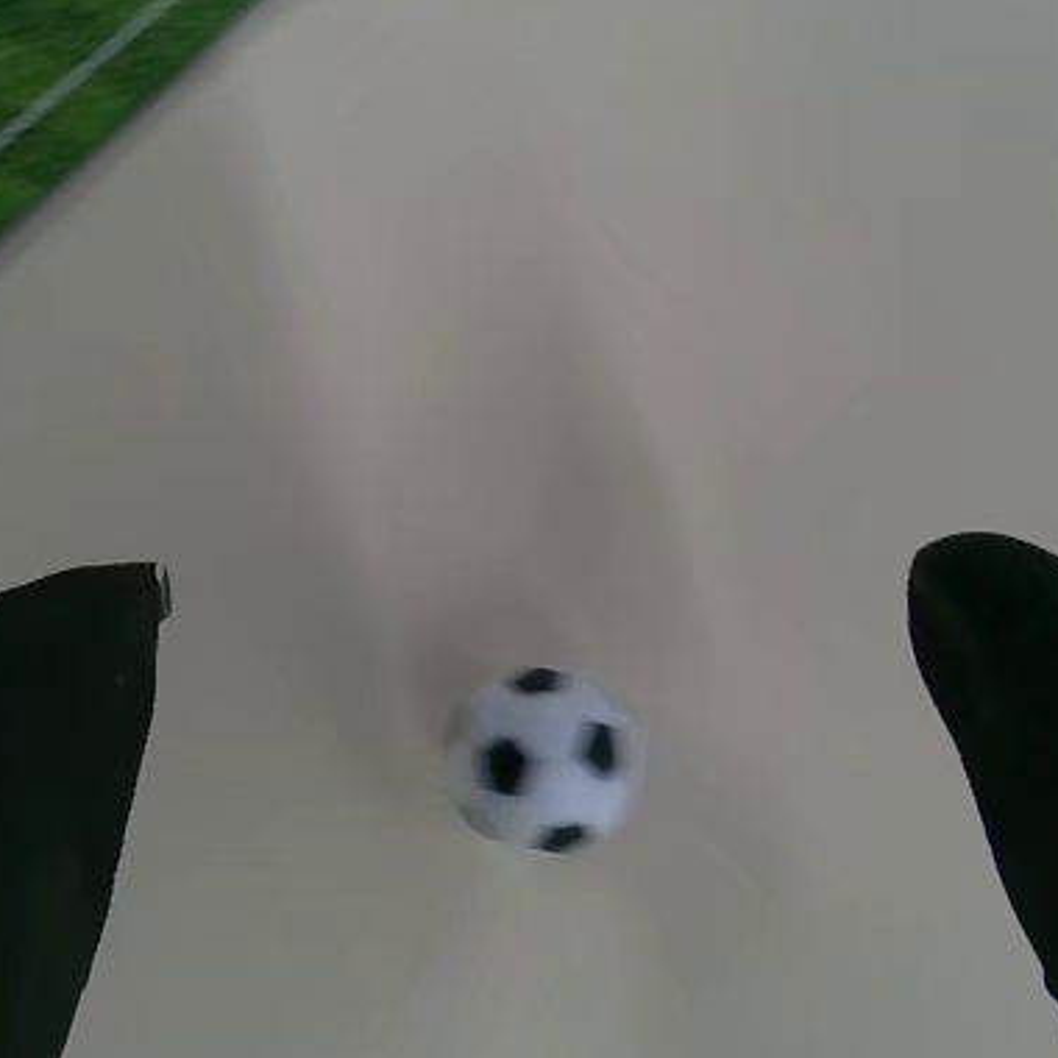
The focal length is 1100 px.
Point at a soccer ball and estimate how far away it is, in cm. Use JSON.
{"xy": [549, 758], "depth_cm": 12.2}
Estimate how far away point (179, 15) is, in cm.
21.0
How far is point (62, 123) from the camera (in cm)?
19.3
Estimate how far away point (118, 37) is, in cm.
20.5
